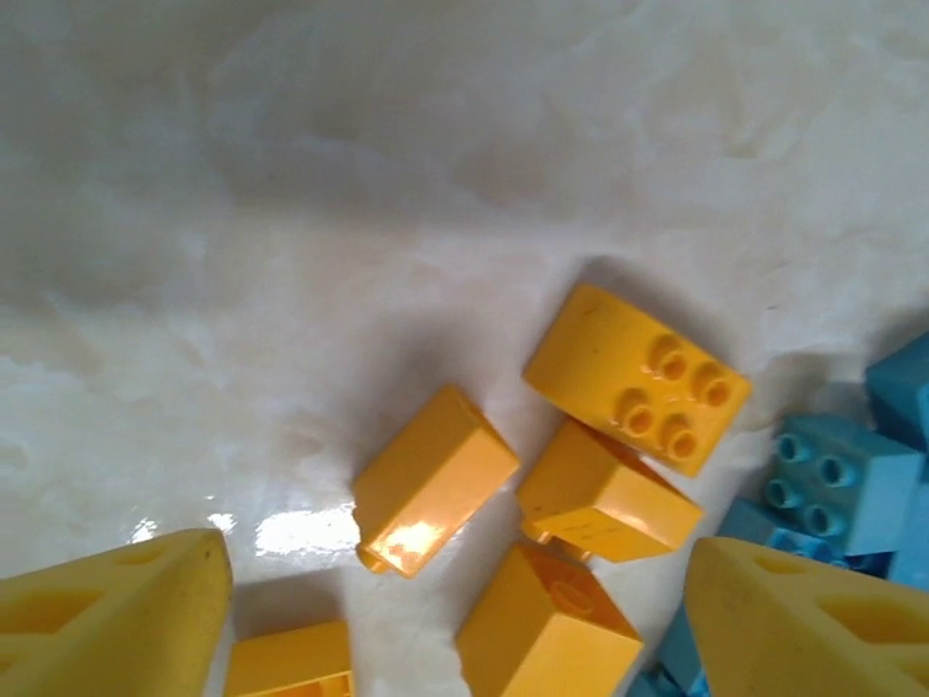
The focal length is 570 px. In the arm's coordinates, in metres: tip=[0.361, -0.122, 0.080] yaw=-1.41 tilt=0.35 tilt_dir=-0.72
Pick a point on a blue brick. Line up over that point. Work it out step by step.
Blue brick: pixel (844, 479)
Where the gripper would land: (411, 464)
Offset right in the image ~ 0.123 m
Offset up in the image ~ -0.017 m
Image right, in the arm's axes = (cos(yaw), sin(yaw)) = (cos(-1.41), sin(-1.41)) = (0.160, -0.987)
Image up, in the arm's axes = (-sin(yaw), cos(yaw)) = (0.987, 0.160)
Move = offset right * image right + offset up * image up = 0.123 * (0.160, -0.987) + (-0.017) * (0.987, 0.160) = (0.003, -0.124) m
Target = tip + move = (0.361, -0.122) + (0.003, -0.124) = (0.364, -0.246) m
Distance to move = sqrt(0.003**2 + (-0.124)**2) = 0.124 m
Lined up to begin with (within 0.02 m)? 0.124 >= 0.02, so no
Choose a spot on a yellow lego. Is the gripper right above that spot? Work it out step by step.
Yellow lego: pixel (607, 363)
Where the gripper would land: (411, 464)
Offset right in the image ~ 0.052 m
Offset up in the image ~ 0.019 m
Image right, in the arm's axes = (cos(yaw), sin(yaw)) = (cos(-1.41), sin(-1.41)) = (0.160, -0.987)
Image up, in the arm's axes = (-sin(yaw), cos(yaw)) = (0.987, 0.160)
Move = offset right * image right + offset up * image up = 0.052 * (0.160, -0.987) + 0.019 * (0.987, 0.160) = (0.027, -0.048) m
Target = tip + move = (0.361, -0.122) + (0.027, -0.048) = (0.388, -0.170) m
Distance to move = sqrt(0.027**2 + (-0.048)**2) = 0.055 m
Lined up (within 0.02 m)? 0.055 >= 0.02, so no
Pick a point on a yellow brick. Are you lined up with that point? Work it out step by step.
Yellow brick: pixel (543, 635)
Where the gripper would land: (411, 464)
Offset right in the image ~ 0.033 m
Offset up in the image ~ -0.049 m
Image right, in the arm's axes = (cos(yaw), sin(yaw)) = (cos(-1.41), sin(-1.41)) = (0.160, -0.987)
Image up, in the arm's axes = (-sin(yaw), cos(yaw)) = (0.987, 0.160)
Move = offset right * image right + offset up * image up = 0.033 * (0.160, -0.987) + (-0.049) * (0.987, 0.160) = (-0.043, -0.040) m
Target = tip + move = (0.361, -0.122) + (-0.043, -0.040) = (0.318, -0.162) m
Distance to move = sqrt((-0.043)**2 + (-0.040)**2) = 0.059 m
Lined up (within 0.02 m)? 0.059 >= 0.02, so no
